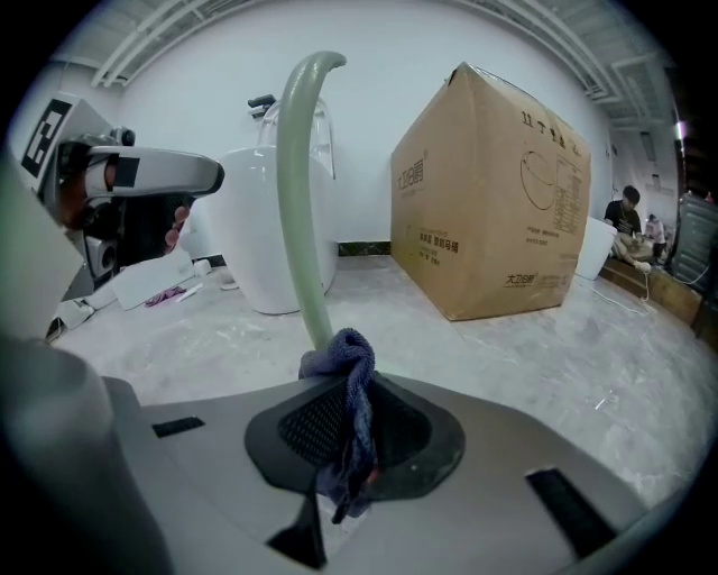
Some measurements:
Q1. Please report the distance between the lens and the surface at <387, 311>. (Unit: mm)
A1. 486 millimeters

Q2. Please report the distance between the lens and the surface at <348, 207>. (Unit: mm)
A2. 1014 millimeters

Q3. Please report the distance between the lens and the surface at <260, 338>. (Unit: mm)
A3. 378 millimeters

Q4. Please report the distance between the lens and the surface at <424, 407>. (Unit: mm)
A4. 64 millimeters

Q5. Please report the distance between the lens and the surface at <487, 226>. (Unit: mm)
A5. 303 millimeters

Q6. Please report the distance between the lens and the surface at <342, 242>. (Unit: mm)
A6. 1111 millimeters

